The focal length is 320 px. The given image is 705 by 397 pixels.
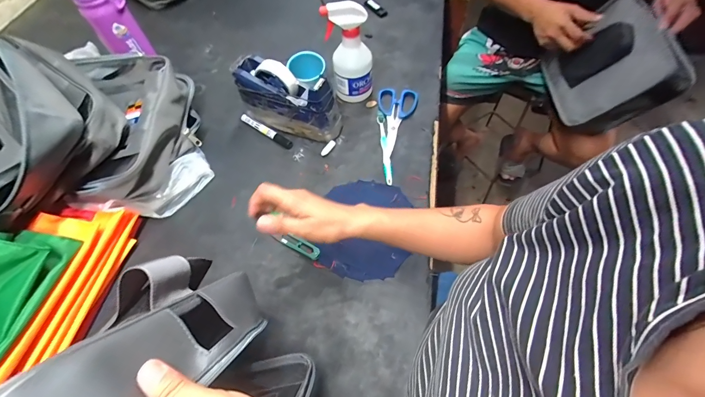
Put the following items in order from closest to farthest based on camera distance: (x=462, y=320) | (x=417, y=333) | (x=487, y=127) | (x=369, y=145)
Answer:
(x=462, y=320) < (x=417, y=333) < (x=369, y=145) < (x=487, y=127)

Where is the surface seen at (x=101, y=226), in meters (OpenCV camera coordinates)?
(-0.381, 0.043, 0.486)

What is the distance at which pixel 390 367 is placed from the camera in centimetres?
42.5

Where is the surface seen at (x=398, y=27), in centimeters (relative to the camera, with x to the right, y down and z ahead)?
(12.1, -44.3, 82.9)

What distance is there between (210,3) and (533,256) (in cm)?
105.5

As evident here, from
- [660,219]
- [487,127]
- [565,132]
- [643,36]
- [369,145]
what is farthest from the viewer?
[487,127]

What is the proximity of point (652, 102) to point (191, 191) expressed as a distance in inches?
37.79

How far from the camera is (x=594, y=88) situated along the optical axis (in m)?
0.739

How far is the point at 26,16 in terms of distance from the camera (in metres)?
0.947

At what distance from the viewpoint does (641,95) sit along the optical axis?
2.193ft

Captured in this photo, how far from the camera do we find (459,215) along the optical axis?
0.403 m

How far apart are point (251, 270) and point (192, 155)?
0.269 meters

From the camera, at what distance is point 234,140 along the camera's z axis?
0.642 m

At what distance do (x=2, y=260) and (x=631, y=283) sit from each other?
61.6cm

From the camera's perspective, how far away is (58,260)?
1.382 feet

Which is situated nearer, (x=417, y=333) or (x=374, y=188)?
(x=417, y=333)

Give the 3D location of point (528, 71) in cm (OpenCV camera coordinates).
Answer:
(51.3, -36.8, 92.9)

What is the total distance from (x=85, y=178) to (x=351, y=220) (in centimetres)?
43.1

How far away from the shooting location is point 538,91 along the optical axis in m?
0.950

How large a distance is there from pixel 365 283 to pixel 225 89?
0.550 metres

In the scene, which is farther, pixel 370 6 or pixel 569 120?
pixel 370 6

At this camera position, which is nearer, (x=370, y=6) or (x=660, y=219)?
(x=660, y=219)

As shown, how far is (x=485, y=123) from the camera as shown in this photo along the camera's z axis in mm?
1697
